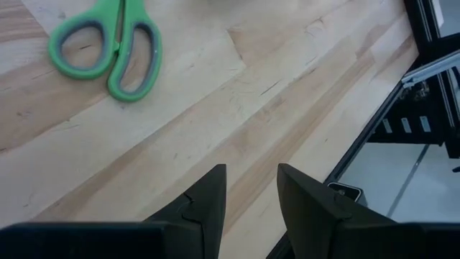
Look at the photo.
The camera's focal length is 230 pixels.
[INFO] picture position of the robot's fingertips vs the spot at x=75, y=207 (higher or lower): higher
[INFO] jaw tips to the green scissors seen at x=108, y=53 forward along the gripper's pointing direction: 9.0 centimeters
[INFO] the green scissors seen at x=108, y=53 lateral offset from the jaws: left by 10.5 centimeters
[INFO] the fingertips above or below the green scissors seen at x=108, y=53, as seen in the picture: below
